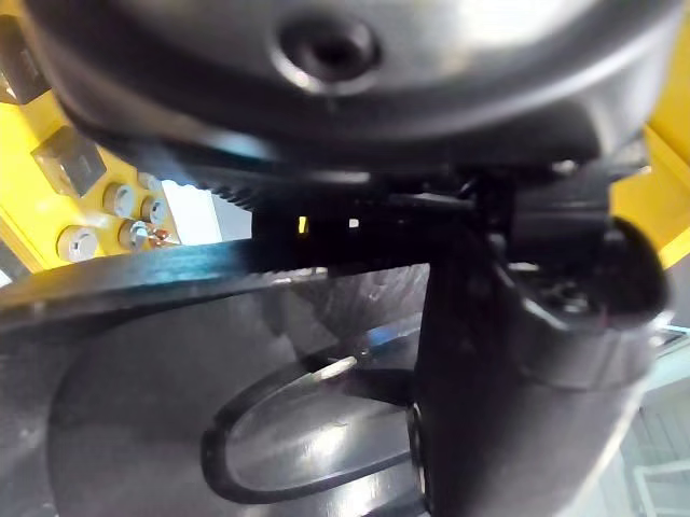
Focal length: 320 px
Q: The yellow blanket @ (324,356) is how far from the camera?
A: No yellow blanket visible.
